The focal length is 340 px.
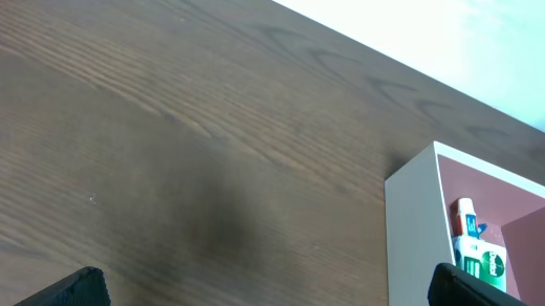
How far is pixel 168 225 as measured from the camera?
317 mm

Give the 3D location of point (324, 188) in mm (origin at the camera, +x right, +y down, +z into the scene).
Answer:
(62, 42, 411)

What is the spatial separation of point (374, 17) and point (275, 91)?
10.13 inches

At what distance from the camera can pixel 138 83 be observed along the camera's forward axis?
15.84 inches

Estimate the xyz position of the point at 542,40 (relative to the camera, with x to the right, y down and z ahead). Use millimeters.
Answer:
(432, -180, 562)

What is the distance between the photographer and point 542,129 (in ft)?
2.22

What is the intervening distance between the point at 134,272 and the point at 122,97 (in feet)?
0.65

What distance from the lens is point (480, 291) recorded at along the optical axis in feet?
0.24

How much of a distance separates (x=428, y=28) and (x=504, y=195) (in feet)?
1.03

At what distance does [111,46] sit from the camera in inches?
16.58

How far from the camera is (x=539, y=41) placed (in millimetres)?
564

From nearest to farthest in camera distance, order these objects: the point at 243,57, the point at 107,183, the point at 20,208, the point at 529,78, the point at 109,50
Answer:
1. the point at 20,208
2. the point at 107,183
3. the point at 109,50
4. the point at 243,57
5. the point at 529,78

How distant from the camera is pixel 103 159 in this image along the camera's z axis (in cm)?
33.1

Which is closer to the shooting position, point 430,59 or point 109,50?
point 109,50

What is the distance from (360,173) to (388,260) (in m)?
0.11

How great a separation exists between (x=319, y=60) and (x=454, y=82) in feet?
0.92

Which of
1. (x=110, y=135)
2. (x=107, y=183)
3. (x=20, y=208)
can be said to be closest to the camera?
(x=20, y=208)

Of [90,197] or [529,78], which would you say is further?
[529,78]

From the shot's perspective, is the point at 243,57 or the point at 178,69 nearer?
the point at 178,69

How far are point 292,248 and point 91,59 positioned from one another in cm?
32.0

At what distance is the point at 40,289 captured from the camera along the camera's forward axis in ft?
0.83

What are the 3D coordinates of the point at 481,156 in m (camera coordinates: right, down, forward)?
(0.343, 0.006, 0.568)

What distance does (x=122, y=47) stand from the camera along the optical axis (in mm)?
426
